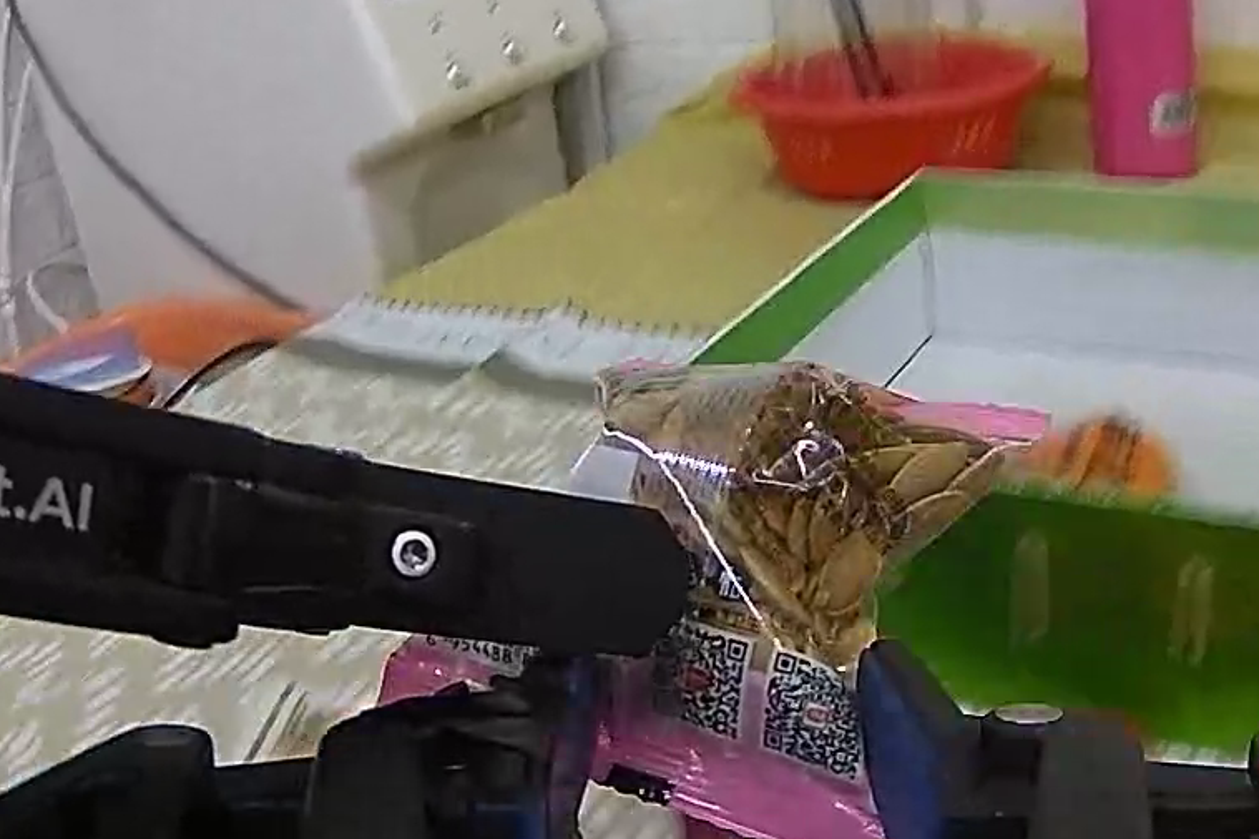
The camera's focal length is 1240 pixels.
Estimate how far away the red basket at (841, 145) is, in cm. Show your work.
True size: about 14.0 cm
Edges: (766, 132), (1022, 106)
Apparent size = sqrt((1022 - 766)^2 + (132 - 106)^2) = 257 px
Depth = focal length * true size / apparent size = 1240 * 14.0 / 257 = 67.5 cm
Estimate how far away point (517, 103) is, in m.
0.833
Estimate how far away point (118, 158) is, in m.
0.887
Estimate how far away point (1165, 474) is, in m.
0.316
